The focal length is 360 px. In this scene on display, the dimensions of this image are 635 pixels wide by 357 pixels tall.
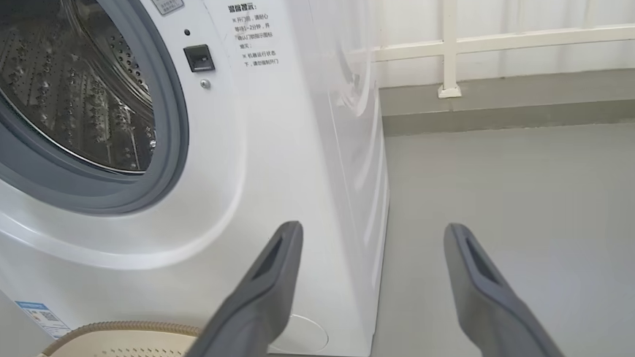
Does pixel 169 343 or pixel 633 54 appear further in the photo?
pixel 633 54

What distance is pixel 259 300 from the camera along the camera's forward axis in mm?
73

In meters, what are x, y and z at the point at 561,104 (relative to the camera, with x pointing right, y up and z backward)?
(0.660, 0.202, -0.888)

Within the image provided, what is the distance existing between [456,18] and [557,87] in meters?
0.371

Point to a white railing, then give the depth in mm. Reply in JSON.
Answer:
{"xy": [552, 37], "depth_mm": 897}

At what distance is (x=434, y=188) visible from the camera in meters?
0.818

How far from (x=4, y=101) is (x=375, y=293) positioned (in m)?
0.576

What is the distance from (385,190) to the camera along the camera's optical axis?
736 mm

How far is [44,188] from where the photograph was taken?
1.540 feet

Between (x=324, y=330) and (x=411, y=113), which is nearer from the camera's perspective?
(x=324, y=330)

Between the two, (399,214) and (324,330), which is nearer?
(324,330)

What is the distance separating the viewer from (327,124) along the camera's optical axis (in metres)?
0.332

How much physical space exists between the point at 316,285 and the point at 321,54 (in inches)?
10.39

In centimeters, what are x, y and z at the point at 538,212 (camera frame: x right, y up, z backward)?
(44.5, -7.0, -67.4)

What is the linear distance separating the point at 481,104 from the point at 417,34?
0.902 ft

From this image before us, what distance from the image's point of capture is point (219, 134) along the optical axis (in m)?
0.359

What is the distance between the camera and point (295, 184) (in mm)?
349

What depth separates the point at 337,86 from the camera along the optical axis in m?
0.365
